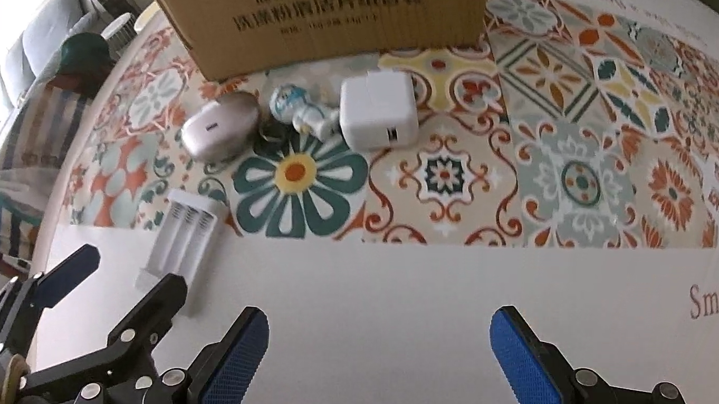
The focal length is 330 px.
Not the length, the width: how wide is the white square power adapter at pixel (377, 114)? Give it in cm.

Maybe 4.3 centimetres.

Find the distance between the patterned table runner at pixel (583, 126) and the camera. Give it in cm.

19.5 centimetres from the camera.

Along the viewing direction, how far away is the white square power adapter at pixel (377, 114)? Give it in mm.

I'd estimate 175 millimetres.

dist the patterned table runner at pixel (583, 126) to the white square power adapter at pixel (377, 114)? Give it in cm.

That's roughly 15.0 centimetres.

